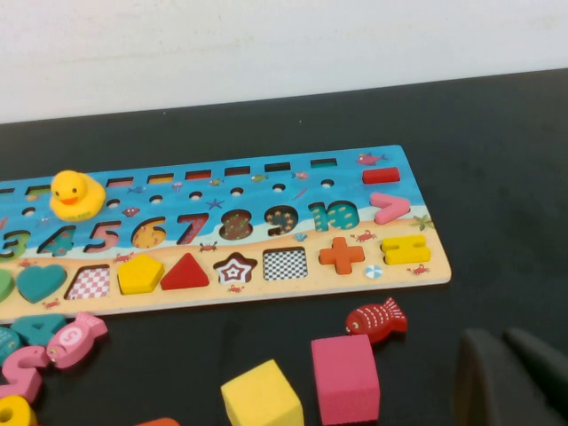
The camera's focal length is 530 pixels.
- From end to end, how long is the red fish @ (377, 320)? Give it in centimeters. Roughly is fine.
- It measures roughly 5 cm.
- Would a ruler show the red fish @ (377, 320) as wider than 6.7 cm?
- no
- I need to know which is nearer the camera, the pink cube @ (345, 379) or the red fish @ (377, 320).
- Pretty sure it's the pink cube.
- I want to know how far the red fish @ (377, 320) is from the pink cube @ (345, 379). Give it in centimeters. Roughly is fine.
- roughly 8 cm
